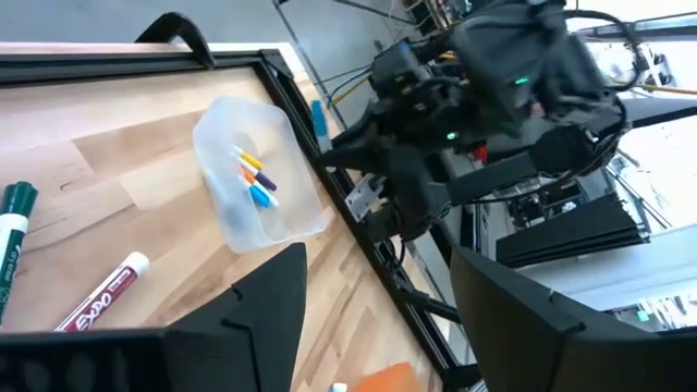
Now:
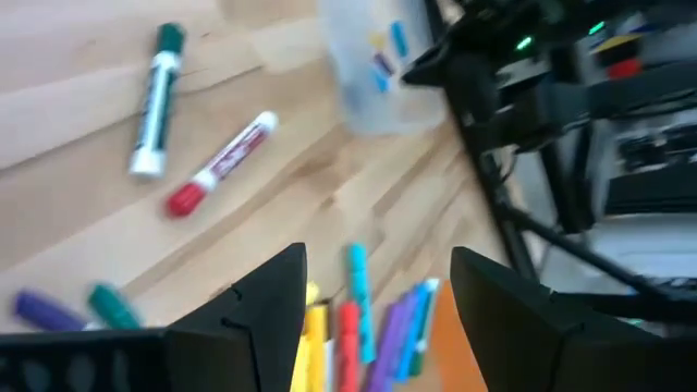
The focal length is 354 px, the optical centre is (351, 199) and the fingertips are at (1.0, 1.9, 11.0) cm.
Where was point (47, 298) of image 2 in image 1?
out of view
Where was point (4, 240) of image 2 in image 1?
out of view
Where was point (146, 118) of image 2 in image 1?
out of view
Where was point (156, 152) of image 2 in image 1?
out of view
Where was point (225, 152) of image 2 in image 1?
[85, 305]
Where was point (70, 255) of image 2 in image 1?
out of view
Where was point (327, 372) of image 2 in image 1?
out of view
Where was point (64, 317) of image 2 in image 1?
out of view
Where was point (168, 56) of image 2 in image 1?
[13, 217]
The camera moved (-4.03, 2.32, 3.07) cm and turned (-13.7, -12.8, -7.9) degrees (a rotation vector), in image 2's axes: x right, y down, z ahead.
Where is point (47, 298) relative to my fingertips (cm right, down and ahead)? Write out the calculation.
In image 1: out of view, so can't triangulate
Estimated depth ≈ 20.3 cm
Right of the camera ≈ -17.7 cm
Down from the camera ≈ 5.8 cm
From the fingertips = (right, down, depth) - fingertips = (-17.7, 5.8, 20.3) - (1.0, 1.9, 11.0) = (-18.7, 3.9, 9.3) cm
If I closed now, would that point be between the fingertips? no
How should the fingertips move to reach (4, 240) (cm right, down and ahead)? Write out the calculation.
In image 1: out of view, so can't triangulate
Estimated depth ≈ 19.4 cm
Right of the camera ≈ -19.2 cm
Down from the camera ≈ 2.3 cm
From the fingertips = (right, down, depth) - fingertips = (-19.2, 2.3, 19.4) - (1.0, 1.9, 11.0) = (-20.2, 0.4, 8.4) cm
If I closed now, would that point be between the fingertips? no
